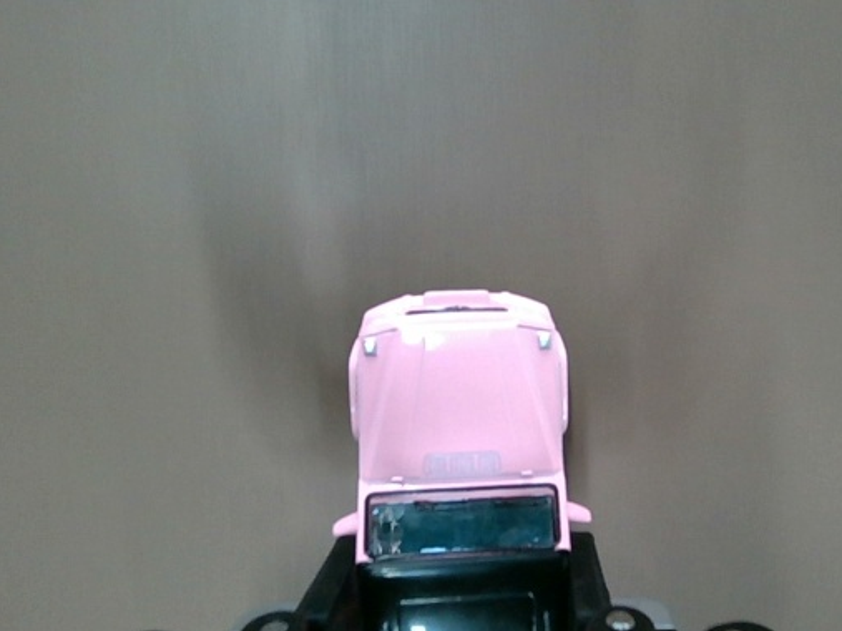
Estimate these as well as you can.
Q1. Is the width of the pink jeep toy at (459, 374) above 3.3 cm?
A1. Yes.

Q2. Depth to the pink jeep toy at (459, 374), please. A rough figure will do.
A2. 14 cm.

